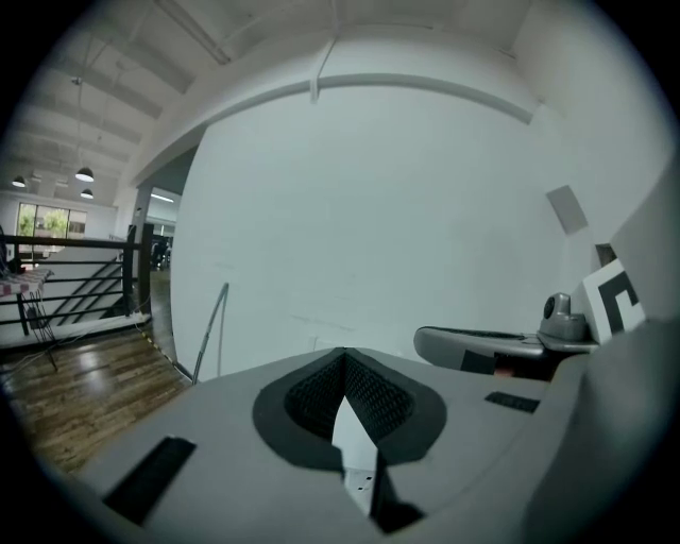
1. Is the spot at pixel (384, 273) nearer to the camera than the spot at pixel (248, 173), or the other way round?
the spot at pixel (384, 273)
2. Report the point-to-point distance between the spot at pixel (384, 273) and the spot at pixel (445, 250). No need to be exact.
24 centimeters
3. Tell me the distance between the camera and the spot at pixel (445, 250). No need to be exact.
50 centimeters
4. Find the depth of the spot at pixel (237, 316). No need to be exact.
70 centimeters
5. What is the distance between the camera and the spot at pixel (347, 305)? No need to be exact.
58 centimeters
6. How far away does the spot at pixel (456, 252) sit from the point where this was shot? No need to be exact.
50 centimeters
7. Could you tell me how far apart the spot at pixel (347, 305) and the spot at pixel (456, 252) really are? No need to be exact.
44 centimeters
